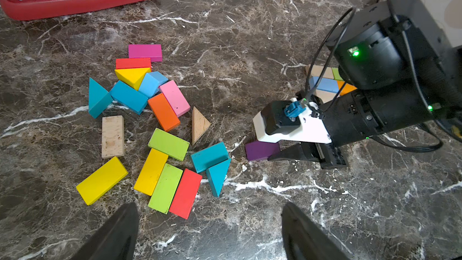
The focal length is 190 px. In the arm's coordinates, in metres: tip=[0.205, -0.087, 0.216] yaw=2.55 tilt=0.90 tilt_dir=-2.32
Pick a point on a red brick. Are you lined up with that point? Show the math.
Red brick: pixel (185, 192)
Going straight down, the gripper lands at: (181, 202)
Gap right in the image ≈ 0.005 m
Gap up in the image ≈ 0.012 m
Image right, in the arm's axes = (cos(yaw), sin(yaw)) = (cos(2.55), sin(2.55)) = (-0.830, 0.558)
Image up, in the arm's axes = (-sin(yaw), cos(yaw)) = (-0.558, -0.830)
Move = gap right × image right + gap up × image up = 0.005 × (-0.830, 0.558) + 0.012 × (-0.558, -0.830) = (-0.011, -0.007) m
Target = tip + move = (0.205, -0.087) + (-0.011, -0.007) = (0.194, -0.094) m
Distance to move = √((-0.011)² + (-0.007)²) = 0.013 m
Lined up (within 0.02 m)? 0.013 < 0.02, so yes
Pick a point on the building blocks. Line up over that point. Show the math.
Building blocks: pixel (164, 111)
Going straight down, the gripper lands at: (181, 202)
Gap right in the image ≈ -0.035 m
Gap up in the image ≈ 0.132 m
Image right, in the arm's axes = (cos(yaw), sin(yaw)) = (cos(2.55), sin(2.55)) = (-0.830, 0.558)
Image up, in the arm's axes = (-sin(yaw), cos(yaw)) = (-0.558, -0.830)
Move = gap right × image right + gap up × image up = -0.035 × (-0.830, 0.558) + 0.132 × (-0.558, -0.830) = (-0.045, -0.129) m
Target = tip + move = (0.205, -0.087) + (-0.045, -0.129) = (0.160, -0.216) m
Distance to move = √((-0.045)² + (-0.129)²) = 0.137 m
Lined up before the move (within 0.02 m)? 0.137 ≥ 0.02, so no
